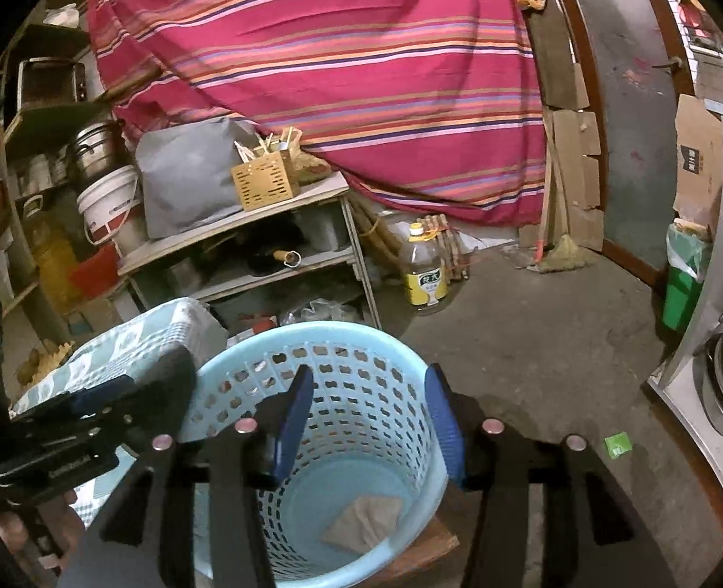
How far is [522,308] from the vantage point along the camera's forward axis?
0.967 metres

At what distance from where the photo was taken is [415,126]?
938 mm

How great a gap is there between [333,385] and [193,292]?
783 mm

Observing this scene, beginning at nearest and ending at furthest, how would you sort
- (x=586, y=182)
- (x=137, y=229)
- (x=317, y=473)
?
(x=317, y=473) → (x=137, y=229) → (x=586, y=182)

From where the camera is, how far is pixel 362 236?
3.319 ft

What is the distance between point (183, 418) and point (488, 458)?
0.261 metres

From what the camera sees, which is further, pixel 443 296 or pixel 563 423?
pixel 443 296

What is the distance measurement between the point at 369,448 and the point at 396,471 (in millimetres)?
49

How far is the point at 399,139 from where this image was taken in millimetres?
955

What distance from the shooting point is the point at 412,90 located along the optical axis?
867mm

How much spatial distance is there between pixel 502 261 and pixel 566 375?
0.711 meters

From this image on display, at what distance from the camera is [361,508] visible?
0.300 m

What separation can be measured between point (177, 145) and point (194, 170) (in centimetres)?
11.0

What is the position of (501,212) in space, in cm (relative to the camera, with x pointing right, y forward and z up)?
(62.9, 117.9, 36.6)

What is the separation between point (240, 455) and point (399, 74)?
114.8 cm

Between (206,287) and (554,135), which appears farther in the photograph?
(554,135)

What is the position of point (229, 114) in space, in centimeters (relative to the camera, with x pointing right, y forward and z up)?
(-47.7, 83.2, 64.4)

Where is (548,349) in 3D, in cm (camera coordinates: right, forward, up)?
(58.8, 77.6, -17.7)

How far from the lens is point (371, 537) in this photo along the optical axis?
26.3cm

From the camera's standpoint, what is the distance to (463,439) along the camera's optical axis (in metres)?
0.076

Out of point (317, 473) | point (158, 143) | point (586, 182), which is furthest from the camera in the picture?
point (586, 182)

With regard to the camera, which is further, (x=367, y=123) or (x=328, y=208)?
(x=367, y=123)

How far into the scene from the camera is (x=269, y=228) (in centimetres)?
95.1
